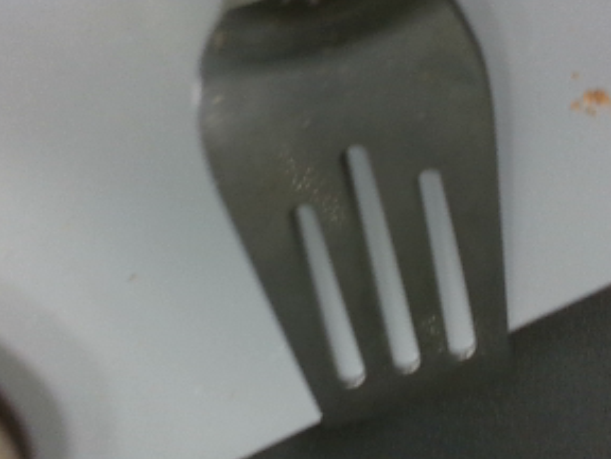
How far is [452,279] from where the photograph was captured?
11.8 cm

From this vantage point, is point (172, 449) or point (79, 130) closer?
point (79, 130)

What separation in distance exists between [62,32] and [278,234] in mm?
43

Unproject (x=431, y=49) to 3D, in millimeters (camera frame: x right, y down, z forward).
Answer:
(17, -24, 86)

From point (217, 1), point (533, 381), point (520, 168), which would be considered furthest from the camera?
point (533, 381)

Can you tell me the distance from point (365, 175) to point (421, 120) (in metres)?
0.012

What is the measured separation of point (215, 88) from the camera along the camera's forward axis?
8.8 centimetres

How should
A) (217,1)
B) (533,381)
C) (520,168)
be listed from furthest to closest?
(533,381), (520,168), (217,1)

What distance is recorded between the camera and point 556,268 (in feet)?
0.395

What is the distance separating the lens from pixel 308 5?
0.085 m

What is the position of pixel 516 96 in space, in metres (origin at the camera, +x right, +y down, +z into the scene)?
(0.032, -0.020, 0.098)

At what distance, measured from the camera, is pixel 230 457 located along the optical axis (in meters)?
0.148

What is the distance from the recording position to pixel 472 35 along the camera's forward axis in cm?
8.9

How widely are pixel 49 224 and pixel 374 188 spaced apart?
0.052 metres

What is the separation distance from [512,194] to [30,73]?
0.249 feet

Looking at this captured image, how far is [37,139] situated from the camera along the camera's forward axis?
0.095 meters

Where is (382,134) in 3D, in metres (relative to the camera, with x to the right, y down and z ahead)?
(0.011, -0.014, 0.094)

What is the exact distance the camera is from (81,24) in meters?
0.085

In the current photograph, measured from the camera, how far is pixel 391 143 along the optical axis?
0.313 feet

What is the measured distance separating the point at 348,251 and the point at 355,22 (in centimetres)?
3.9

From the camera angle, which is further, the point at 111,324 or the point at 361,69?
the point at 111,324

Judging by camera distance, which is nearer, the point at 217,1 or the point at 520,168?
the point at 217,1

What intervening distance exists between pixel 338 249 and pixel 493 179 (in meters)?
0.027
